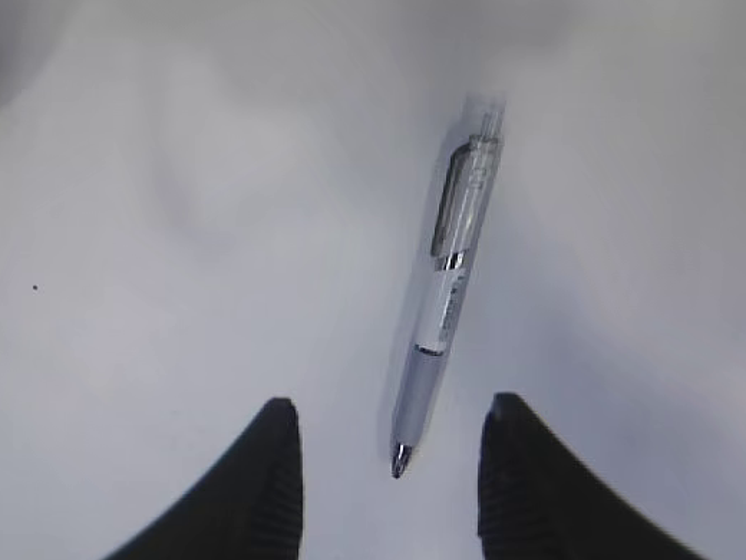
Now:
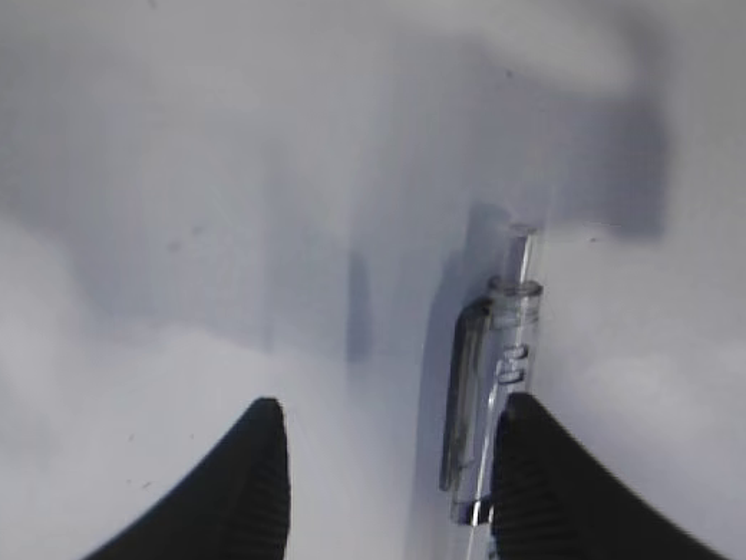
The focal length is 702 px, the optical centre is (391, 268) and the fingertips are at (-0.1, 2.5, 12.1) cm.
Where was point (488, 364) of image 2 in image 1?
[465, 176]
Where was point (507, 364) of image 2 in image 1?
[475, 178]
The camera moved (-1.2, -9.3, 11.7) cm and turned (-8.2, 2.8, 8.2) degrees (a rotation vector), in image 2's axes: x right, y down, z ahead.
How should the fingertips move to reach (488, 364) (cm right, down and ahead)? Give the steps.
Same point in image 1: (465, 176)
Lens distortion: small
With the camera's turn undone = (465, 176) rotated by (8.2, -2.8, -8.2) degrees = (411, 64)
Parallax in y = 64 - 364 = -300 px
Pixels from centre = 64 - 268 = -204 px
Depth = (focal length * move down - pixels from centre * move ahead) / parallax = (702 * (-9.3) - (-204) * 11.7) / (-300) = (-6528.6 - (-2386.8)) / (-300) = -4141.8 / (-300) = 13.8 cm
Right of the camera = (x - centre x) * depth / focal length = (488 - 391) * 13.8 / 702 = 1.9 cm
Down from the camera = (y - centre y) * depth / focal length = (364 - 268) * 13.8 / 702 = 1.9 cm
From the fingertips = (right, down, depth) - fingertips = (1.9, 1.9, 13.8) - (-0.1, 2.5, 12.1) = (2.0, -0.6, 1.7) cm
Between the fingers? no
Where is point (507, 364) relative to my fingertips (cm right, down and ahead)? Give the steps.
Same point in image 1: (475, 178)
Lens distortion: small
With the camera's turn undone = (475, 178) rotated by (8.2, -2.8, -8.2) degrees = (421, 65)
Parallax in y = 65 - 364 = -299 px
Pixels from centre = 65 - 268 = -203 px
Depth = (focal length * move down - pixels from centre * move ahead) / parallax = (702 * (-9.3) - (-203) * 11.7) / (-299) = (-6528.6 - (-2375.1)) / (-299) = -4153.5 / (-299) = 13.9 cm
Right of the camera = (x - centre x) * depth / focal length = (507 - 391) * 13.9 / 702 = 2.3 cm
Down from the camera = (y - centre y) * depth / focal length = (364 - 268) * 13.9 / 702 = 1.9 cm
From the fingertips = (right, down, depth) - fingertips = (2.3, 1.9, 13.9) - (-0.1, 2.5, 12.1) = (2.4, -0.6, 1.8) cm
Between the fingers? no
